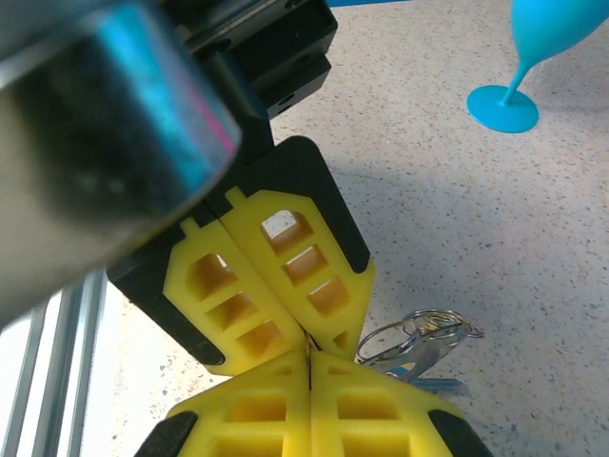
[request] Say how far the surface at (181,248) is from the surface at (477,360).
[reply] 24.7 cm
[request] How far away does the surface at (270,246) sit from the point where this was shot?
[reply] 8.6 cm
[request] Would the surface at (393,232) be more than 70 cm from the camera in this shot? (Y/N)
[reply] N
